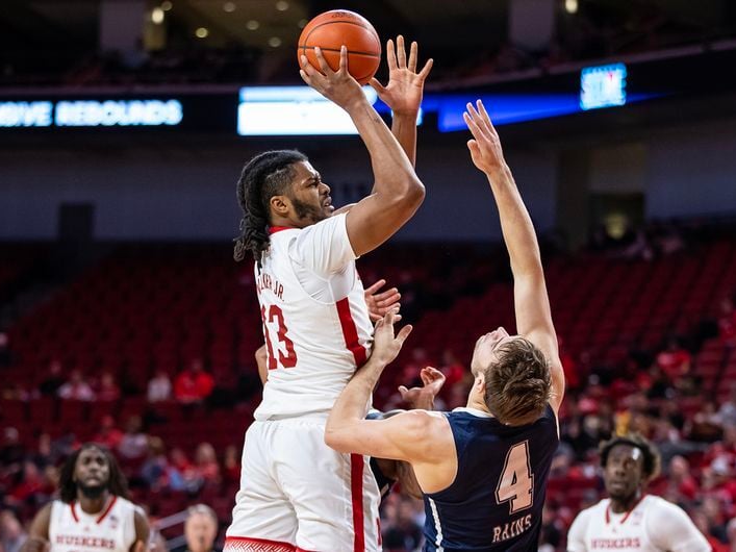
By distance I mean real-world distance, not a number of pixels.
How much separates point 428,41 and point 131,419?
1183 centimetres

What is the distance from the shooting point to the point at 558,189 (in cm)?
2298

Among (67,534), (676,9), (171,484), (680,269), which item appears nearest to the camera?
(67,534)

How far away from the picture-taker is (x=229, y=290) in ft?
70.8

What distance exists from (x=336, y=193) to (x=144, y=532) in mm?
17017

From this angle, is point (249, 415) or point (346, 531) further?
point (249, 415)

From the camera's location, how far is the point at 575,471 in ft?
40.4

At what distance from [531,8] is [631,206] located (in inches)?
160

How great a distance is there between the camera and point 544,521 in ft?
36.8

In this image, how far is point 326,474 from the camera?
13.6ft

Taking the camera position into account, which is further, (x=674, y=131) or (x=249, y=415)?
(x=674, y=131)

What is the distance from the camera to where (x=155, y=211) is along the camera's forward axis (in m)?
25.1

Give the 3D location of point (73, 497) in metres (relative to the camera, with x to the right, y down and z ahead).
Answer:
(-1.58, 1.19, 7.24)

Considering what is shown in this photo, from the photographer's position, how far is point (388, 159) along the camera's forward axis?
3.99 meters

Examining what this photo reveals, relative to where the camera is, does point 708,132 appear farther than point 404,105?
Yes

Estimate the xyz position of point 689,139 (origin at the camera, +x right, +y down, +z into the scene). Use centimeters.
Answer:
(514, -219, 2137)

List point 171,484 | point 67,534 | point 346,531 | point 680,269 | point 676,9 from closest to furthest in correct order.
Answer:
point 346,531
point 67,534
point 171,484
point 680,269
point 676,9

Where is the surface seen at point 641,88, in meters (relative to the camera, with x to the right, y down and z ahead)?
(3.77, -2.59, 18.42)

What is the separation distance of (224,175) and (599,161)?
22.4 feet

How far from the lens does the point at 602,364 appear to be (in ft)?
53.6

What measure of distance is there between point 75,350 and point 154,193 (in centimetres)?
551

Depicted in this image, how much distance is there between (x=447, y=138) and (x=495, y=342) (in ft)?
58.0

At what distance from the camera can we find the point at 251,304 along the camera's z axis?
2092 centimetres
